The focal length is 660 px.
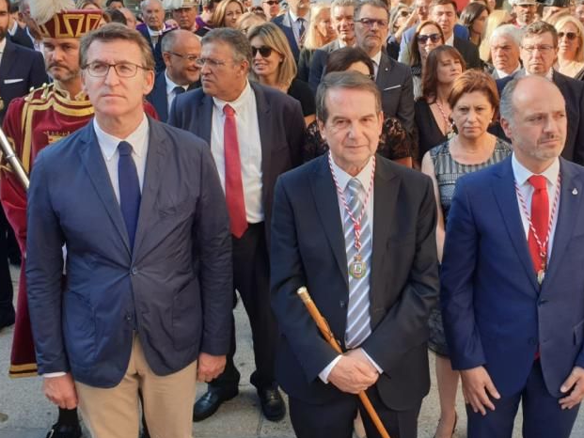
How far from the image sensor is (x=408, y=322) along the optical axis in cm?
247

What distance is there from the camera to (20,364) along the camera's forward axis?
3419 mm

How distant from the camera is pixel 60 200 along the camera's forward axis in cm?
248

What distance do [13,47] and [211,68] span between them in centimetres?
226

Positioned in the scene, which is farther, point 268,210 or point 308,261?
point 268,210

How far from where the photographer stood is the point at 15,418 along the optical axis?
3.97 meters

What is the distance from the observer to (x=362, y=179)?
8.22 ft

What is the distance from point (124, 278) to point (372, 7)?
3331mm

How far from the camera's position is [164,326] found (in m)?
2.59

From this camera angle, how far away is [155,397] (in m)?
2.69

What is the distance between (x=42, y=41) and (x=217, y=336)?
5.91 feet

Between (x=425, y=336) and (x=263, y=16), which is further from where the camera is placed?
(x=263, y=16)

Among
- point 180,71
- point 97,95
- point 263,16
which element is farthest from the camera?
point 263,16

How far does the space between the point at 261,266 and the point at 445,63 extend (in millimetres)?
1687

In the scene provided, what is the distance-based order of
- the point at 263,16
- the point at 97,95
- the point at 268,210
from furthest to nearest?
the point at 263,16, the point at 268,210, the point at 97,95

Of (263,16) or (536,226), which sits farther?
(263,16)

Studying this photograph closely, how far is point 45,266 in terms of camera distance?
100 inches

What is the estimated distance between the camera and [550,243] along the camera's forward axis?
2.44 m

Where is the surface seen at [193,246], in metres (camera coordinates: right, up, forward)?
(-0.40, -0.11, 2.76)

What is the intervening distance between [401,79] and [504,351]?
2.70 metres

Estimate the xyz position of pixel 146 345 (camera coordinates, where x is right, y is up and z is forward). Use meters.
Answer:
(-0.55, -0.48, 2.58)

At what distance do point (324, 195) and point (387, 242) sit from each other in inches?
11.7

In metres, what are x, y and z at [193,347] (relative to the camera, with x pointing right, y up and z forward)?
(-0.40, -0.52, 2.71)
